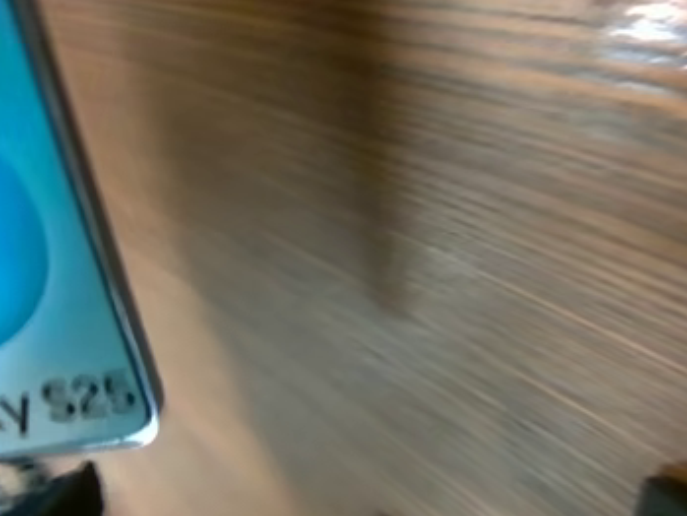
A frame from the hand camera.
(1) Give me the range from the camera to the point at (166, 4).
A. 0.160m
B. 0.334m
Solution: A.
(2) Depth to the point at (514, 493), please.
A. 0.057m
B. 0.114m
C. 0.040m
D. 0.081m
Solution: B.
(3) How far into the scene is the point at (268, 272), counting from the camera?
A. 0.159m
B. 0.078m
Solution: A.
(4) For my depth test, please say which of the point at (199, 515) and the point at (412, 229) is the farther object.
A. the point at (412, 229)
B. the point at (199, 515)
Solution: B.
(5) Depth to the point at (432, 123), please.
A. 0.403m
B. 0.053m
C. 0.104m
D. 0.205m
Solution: C.
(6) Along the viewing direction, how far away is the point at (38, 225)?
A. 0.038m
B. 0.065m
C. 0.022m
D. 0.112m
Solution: D.
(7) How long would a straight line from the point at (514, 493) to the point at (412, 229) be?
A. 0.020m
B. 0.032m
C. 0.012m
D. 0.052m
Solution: D.
